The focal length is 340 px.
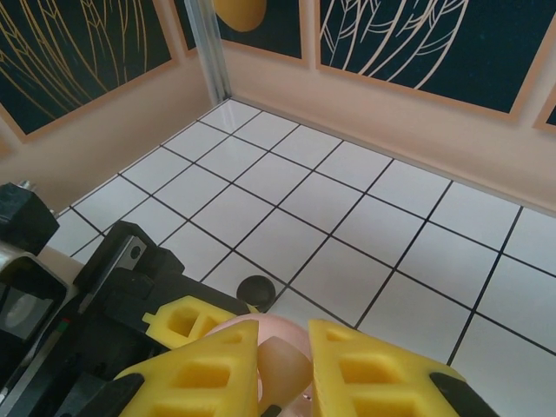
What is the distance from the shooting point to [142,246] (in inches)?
6.36

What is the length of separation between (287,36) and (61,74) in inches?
15.41

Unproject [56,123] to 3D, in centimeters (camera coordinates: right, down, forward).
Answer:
(-38.2, -15.3, 58.8)

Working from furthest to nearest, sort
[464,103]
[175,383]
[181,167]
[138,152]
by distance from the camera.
[138,152]
[181,167]
[464,103]
[175,383]

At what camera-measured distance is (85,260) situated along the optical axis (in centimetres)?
51.2

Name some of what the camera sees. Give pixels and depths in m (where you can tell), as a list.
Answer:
- pink earbud (284, 360): 0.086 m
- case lid (258, 325)

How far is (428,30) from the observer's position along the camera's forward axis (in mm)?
459

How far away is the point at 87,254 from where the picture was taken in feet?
1.703

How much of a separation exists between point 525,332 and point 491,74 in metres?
0.320

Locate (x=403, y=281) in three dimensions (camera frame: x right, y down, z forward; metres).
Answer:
(0.159, 0.088, 0.434)

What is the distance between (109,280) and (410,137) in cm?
55.4

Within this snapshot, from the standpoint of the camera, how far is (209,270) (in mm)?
476

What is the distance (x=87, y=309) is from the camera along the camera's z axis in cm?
13.1

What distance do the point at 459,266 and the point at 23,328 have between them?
17.98 inches

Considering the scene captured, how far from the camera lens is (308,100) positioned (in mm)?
680

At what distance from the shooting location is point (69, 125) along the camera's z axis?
0.604 m

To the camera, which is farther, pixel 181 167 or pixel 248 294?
pixel 181 167

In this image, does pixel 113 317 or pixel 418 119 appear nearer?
pixel 113 317
